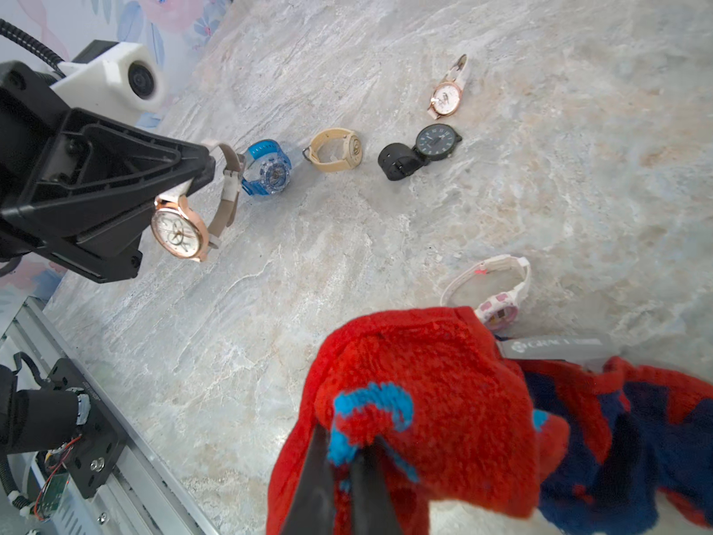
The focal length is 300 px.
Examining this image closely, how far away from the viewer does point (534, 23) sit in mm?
324

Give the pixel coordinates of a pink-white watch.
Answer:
(496, 286)

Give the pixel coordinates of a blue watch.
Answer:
(268,168)

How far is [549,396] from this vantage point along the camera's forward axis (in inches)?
7.53

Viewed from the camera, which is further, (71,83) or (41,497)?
(41,497)

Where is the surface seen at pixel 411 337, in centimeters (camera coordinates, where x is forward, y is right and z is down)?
(8.4, 1.5, 1.8)

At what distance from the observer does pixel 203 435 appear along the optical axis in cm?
30.3

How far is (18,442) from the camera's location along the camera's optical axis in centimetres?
30.8

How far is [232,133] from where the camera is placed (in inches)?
18.43

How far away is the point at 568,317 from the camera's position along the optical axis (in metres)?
0.225

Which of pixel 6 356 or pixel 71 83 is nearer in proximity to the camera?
pixel 71 83

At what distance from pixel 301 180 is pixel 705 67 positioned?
376 millimetres

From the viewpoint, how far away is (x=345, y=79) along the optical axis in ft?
1.340

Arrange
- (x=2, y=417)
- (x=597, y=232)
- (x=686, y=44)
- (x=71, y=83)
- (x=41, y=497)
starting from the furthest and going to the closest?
1. (x=41, y=497)
2. (x=2, y=417)
3. (x=686, y=44)
4. (x=597, y=232)
5. (x=71, y=83)

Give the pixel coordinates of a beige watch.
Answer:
[339,150]

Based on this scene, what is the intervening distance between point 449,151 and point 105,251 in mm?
287

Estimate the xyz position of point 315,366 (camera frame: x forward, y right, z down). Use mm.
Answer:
(88, -12, 27)

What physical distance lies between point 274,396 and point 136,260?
0.168 m

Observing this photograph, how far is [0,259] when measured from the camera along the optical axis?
0.154 m

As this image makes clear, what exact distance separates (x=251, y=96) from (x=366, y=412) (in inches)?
20.92
